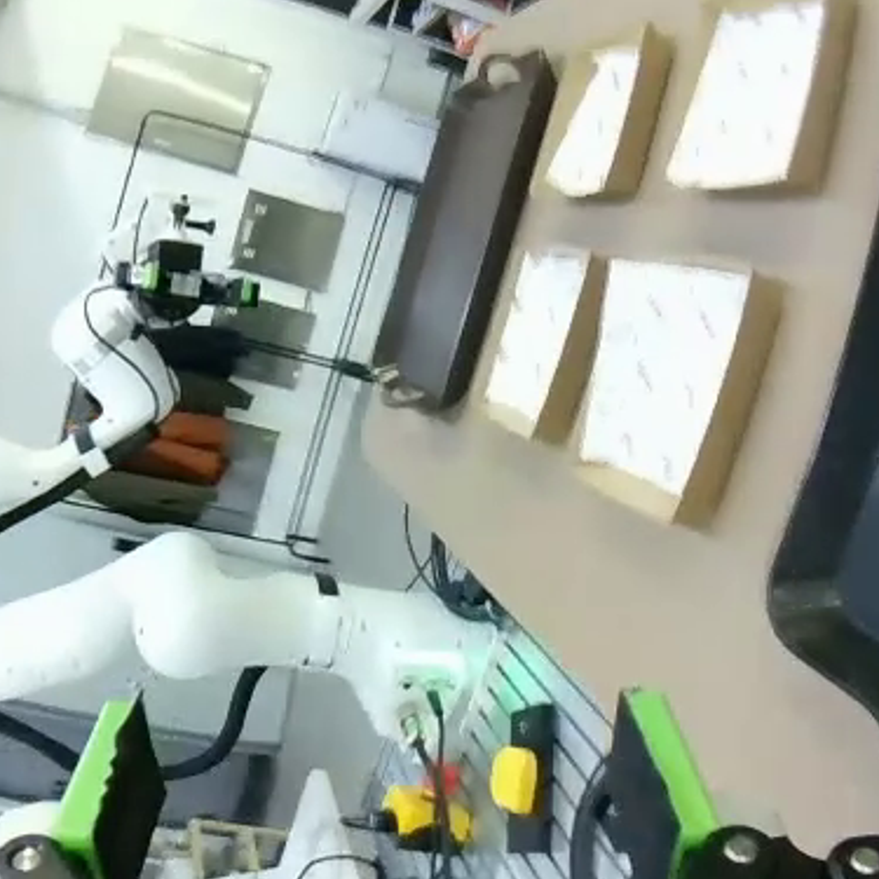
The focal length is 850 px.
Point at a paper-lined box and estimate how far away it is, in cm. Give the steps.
Pixel: (544, 345)
Endpoints: (519, 432), (574, 250)
Span in pixels = √((574 - 519)² + (432 - 250)²) = 190 px
Physical span ≈ 14.6 cm
Depth = focal length × physical span / span in pixels = 850 × 14.6 / 190 = 65.3 cm
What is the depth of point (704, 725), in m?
0.40
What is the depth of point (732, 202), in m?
0.46
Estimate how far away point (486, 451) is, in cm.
73.7
